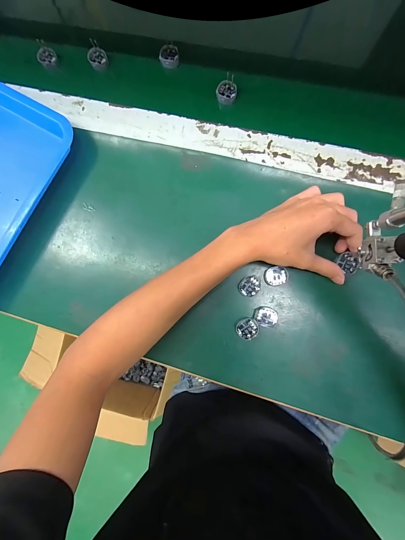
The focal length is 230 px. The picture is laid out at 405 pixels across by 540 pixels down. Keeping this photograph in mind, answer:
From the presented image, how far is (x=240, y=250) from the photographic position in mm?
262

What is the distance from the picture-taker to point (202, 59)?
87.5 cm

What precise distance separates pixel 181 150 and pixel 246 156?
9.1cm

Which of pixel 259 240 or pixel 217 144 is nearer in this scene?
pixel 259 240

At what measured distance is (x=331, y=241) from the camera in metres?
0.301

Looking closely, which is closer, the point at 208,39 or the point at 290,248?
the point at 290,248

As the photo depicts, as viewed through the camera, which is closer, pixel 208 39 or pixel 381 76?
pixel 381 76

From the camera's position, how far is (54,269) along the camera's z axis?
0.341m

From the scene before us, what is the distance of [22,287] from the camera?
346mm

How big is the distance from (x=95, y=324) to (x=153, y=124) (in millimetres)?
291

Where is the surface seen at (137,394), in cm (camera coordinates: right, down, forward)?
(-25.9, 49.0, 92.4)

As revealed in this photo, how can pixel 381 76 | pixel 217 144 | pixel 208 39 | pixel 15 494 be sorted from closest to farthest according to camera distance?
pixel 15 494 → pixel 217 144 → pixel 381 76 → pixel 208 39

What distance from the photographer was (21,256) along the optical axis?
0.348 m

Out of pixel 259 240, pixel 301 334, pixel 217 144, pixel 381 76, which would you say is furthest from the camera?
pixel 381 76

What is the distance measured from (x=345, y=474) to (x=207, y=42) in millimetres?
1818

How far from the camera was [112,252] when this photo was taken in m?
0.335

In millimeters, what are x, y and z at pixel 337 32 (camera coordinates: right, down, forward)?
(451, -793, 781)

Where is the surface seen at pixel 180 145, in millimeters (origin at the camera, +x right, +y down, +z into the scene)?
(-32, -178, 334)

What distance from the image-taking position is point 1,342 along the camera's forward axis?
52.19 inches

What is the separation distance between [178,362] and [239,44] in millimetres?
1144

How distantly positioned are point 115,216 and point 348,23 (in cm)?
98.8

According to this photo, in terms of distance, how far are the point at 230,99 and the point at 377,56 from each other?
47.8 cm

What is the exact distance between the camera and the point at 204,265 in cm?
26.9
